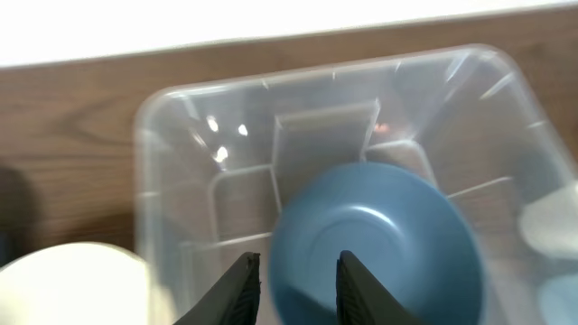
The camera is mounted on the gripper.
Q: How far left or right of the fingertips is the dark blue bowl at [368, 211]?
A) 0.073m right
B) 0.073m left
A: A
Q: gripper pushed 0.3m where it points... still short of the container at [434, 113]?
A) No
B) Yes
A: A
Q: Which side of the fingers is the container at [434, 113] on, and how far over?
A) 0.140m right
B) 0.140m left
A: A
Q: How far does the TCP still need to travel forward to reach the level of the dark blue bowl?
A) 0.108m
B) 0.158m
A: B
